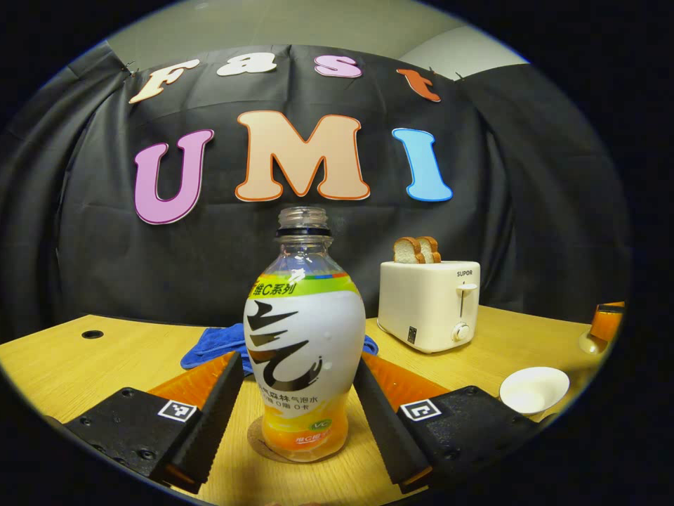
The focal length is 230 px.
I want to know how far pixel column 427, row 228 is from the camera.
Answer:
67.3 cm.
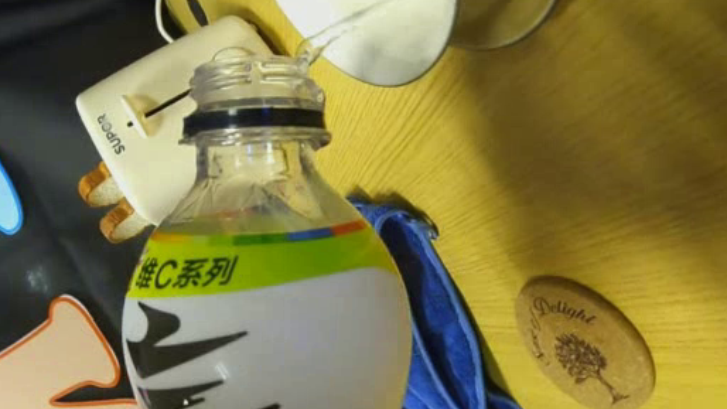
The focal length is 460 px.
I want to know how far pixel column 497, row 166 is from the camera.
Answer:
21.3 cm.
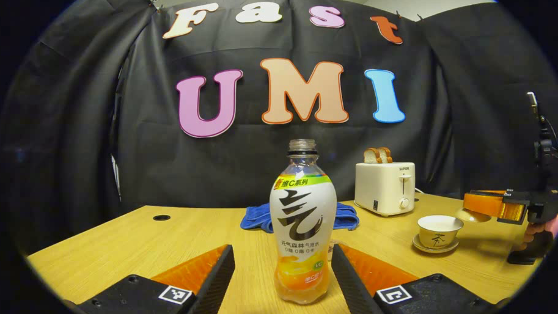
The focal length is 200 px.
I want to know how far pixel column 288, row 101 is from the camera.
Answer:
76.0 cm.
